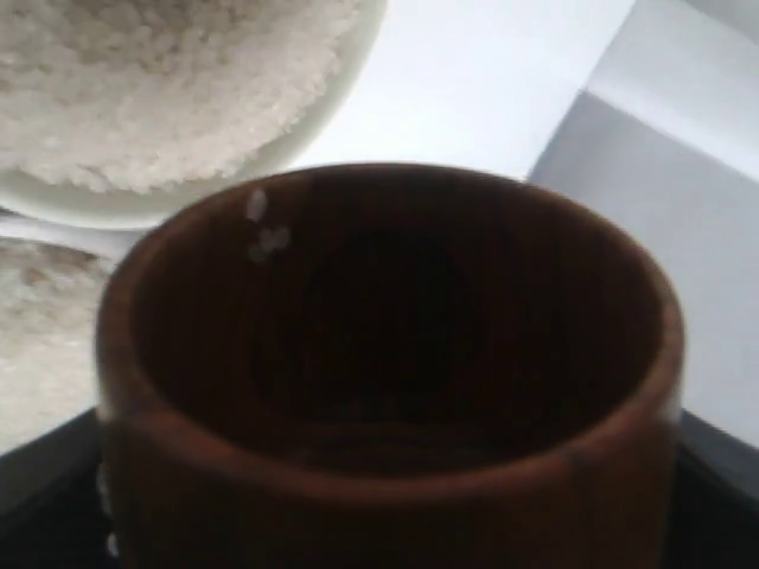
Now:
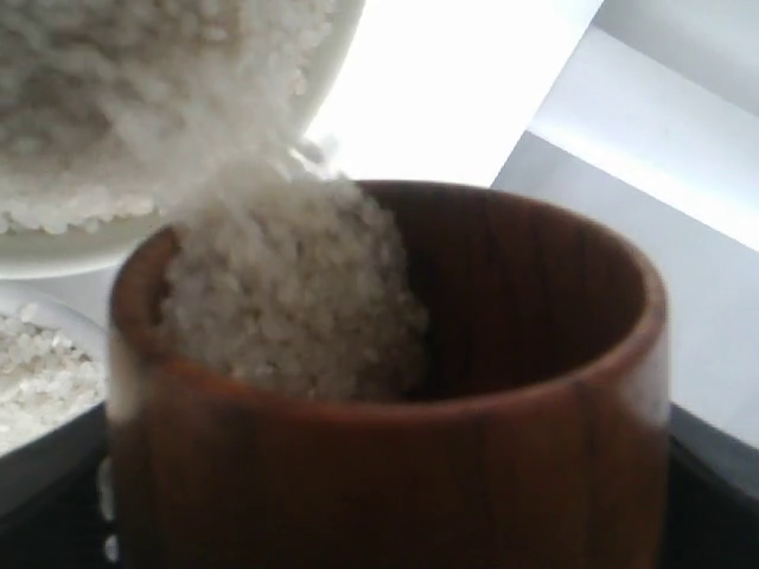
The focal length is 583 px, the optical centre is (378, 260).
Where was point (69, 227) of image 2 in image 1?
[150, 188]
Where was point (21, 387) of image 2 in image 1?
hidden
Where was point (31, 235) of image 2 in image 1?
[122, 194]
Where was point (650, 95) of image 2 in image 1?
[714, 56]
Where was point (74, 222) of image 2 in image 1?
[154, 184]
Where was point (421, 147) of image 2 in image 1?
[470, 111]
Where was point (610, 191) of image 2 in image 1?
[670, 153]
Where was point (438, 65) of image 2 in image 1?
[486, 33]
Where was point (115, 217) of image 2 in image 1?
[185, 180]
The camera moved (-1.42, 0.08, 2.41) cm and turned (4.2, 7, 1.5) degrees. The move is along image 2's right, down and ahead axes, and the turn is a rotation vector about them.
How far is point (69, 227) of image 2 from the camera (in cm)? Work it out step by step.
In image 1: (150, 188)
Lens distortion: small
Without the rotation = (150, 188) rotated by (-4.2, -7, -1.5) degrees = (64, 235)
Parallax in y = 235 - 227 = 8 px, too small to triangulate
Depth by eye ≈ 12.1 cm
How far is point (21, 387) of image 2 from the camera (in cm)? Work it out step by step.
In image 1: hidden, so can't triangulate
Depth by eye ≈ 15.0 cm
